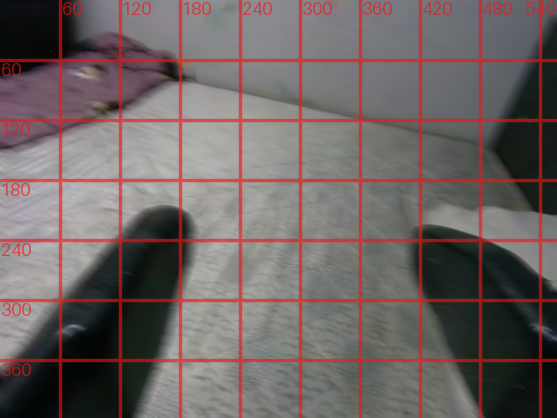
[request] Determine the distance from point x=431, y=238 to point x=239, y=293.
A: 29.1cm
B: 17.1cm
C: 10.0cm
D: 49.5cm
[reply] D
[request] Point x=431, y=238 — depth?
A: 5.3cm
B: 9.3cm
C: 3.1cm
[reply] B
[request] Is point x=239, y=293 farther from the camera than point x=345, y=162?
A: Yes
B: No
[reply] B
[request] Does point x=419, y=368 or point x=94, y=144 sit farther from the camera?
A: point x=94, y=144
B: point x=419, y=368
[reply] A
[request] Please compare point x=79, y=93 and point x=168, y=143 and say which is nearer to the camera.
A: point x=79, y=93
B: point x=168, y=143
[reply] B
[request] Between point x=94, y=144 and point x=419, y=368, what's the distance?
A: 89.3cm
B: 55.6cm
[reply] A
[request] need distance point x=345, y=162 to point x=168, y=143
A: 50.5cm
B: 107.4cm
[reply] A
